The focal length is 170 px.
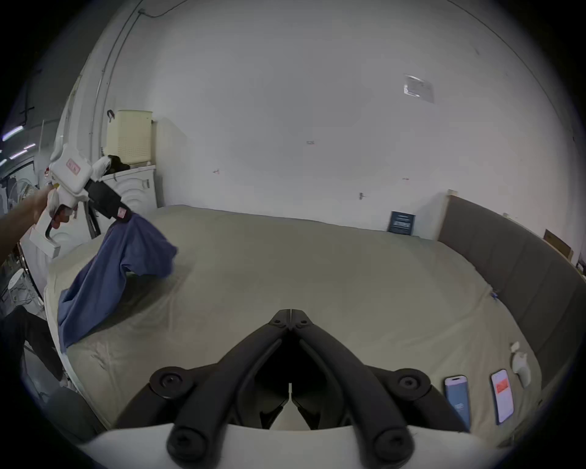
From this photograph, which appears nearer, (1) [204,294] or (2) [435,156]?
(1) [204,294]

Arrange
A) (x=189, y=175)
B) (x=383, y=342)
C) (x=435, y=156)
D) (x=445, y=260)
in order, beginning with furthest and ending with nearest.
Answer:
(x=189, y=175)
(x=435, y=156)
(x=445, y=260)
(x=383, y=342)

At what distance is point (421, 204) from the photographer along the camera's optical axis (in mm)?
936

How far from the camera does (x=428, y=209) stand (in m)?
0.934

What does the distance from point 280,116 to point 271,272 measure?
0.923 meters

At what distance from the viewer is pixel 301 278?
1.699ft

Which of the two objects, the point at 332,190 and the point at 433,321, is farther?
the point at 332,190

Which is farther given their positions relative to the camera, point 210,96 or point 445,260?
point 210,96

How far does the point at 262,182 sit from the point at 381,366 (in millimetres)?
1104

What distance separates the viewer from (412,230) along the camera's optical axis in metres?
1.003

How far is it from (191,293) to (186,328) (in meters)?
0.115

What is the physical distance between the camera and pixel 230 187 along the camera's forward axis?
1.147m

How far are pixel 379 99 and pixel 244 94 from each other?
860 millimetres

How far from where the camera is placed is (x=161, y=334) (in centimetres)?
26.8

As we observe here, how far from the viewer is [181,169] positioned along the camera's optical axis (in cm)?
116.6

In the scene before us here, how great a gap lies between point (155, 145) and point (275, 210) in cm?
131.2

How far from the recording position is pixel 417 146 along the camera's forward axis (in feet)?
2.645

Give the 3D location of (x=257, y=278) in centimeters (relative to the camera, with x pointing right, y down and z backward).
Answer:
(-10.7, 12.9, -49.9)

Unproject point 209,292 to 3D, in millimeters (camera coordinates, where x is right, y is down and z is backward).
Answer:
(-225, 155, -417)

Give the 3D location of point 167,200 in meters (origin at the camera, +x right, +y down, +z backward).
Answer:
(-1.160, -0.313, -1.306)

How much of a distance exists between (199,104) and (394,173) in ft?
4.777

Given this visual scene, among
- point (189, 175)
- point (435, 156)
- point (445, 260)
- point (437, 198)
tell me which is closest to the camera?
point (445, 260)

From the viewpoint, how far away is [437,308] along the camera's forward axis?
36.8 centimetres
